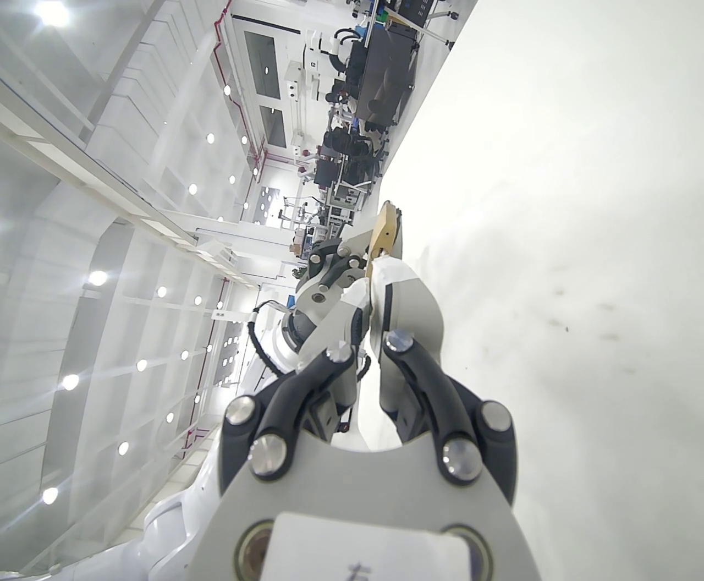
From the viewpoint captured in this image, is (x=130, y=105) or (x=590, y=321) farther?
(x=130, y=105)

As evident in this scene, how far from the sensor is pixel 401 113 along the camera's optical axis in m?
3.654

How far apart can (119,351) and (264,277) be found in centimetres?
303.8

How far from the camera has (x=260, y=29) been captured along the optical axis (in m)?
4.358

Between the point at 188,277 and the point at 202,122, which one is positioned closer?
the point at 202,122

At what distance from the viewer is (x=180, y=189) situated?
4314 mm

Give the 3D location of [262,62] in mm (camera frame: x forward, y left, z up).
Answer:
(4974, 1903, 4179)

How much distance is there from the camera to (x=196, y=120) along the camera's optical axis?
4.275 m

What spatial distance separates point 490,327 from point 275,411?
0.173m

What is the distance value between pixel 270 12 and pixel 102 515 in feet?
27.014

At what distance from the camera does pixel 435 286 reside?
0.951 feet

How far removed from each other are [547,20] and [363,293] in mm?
242

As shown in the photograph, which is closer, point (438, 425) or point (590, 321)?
point (438, 425)

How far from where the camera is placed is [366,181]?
4661mm

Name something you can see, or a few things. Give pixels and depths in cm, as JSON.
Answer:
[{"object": "padlock", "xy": [385, 230], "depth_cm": 16.5}]

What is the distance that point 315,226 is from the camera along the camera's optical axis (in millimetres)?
5616

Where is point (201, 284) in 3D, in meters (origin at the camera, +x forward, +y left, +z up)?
(5.561, 3.380, -0.177)

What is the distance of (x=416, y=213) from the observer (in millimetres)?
390
